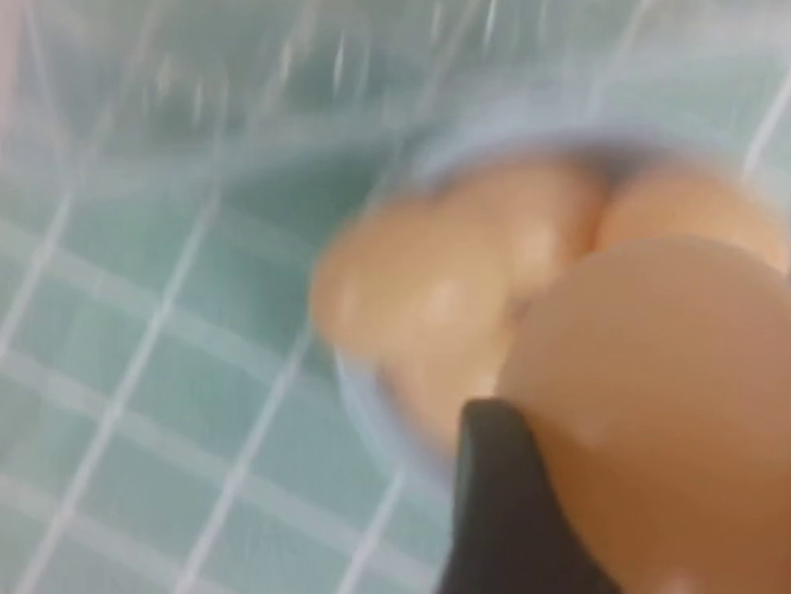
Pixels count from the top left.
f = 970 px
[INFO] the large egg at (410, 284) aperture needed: 5 cm.
